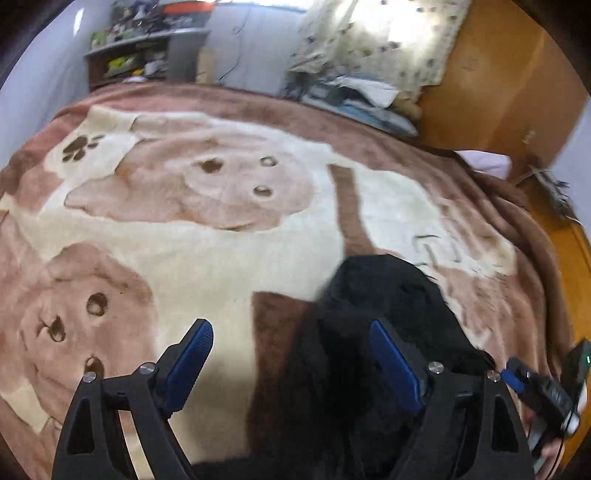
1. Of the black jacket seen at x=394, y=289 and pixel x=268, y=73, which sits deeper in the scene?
Pixel x=268, y=73
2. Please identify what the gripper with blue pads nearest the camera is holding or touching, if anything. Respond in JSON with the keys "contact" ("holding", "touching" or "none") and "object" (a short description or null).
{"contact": "touching", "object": "black fabric"}
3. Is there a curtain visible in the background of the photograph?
Yes, a patterned curtain is visible in the background.
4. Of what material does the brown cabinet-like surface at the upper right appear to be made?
It appears to be made of wood.
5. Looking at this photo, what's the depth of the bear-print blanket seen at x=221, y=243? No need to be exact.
Around 12 inches
